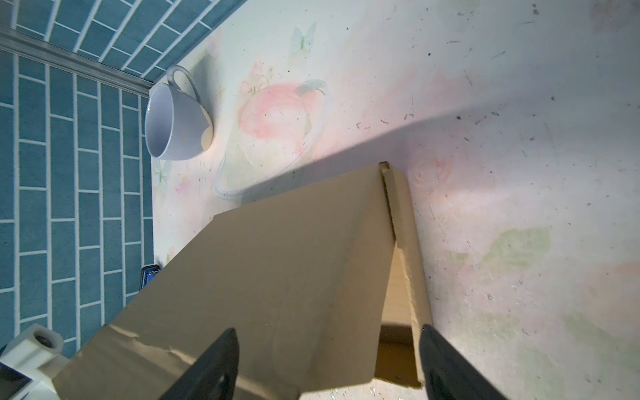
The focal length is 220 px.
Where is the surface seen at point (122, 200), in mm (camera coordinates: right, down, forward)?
(-538, -17, 602)

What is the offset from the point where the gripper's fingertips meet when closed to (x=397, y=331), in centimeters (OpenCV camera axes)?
(7.6, 7.0, 13.8)

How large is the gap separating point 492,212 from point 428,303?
0.319 feet

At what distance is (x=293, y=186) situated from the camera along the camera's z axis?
32.0 centimetres

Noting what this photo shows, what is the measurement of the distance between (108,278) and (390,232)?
0.729m

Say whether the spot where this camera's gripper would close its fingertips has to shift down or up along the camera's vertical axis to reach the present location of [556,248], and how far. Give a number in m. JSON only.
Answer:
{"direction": "up", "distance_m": 0.021}

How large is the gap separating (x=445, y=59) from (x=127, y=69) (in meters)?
0.755

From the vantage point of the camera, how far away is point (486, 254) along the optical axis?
0.640 ft

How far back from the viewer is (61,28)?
1.490ft

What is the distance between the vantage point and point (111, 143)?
0.588m

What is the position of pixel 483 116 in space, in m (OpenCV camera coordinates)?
(0.140, -0.074, 0.197)

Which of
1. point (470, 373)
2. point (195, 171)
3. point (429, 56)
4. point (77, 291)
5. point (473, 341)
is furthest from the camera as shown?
point (77, 291)

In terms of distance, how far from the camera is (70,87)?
53.3 centimetres

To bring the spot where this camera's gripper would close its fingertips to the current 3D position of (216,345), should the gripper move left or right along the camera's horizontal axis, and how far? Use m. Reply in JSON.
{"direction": "left", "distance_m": 0.039}

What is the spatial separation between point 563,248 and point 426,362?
0.544 ft

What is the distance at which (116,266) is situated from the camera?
0.583 meters

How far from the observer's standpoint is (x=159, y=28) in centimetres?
46.5

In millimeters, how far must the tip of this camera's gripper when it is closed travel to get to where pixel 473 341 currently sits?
180

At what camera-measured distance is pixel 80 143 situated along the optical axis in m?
0.542

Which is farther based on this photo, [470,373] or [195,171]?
[195,171]

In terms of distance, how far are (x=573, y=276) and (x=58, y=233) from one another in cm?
85.3

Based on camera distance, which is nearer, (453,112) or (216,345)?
(216,345)

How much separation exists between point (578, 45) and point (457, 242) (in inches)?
6.34

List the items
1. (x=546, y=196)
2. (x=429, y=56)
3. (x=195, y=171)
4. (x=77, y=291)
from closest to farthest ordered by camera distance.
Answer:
(x=546, y=196)
(x=429, y=56)
(x=195, y=171)
(x=77, y=291)

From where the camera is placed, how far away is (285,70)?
33.1 centimetres

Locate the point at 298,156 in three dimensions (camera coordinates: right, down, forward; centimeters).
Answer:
(-3.4, -6.6, 31.5)
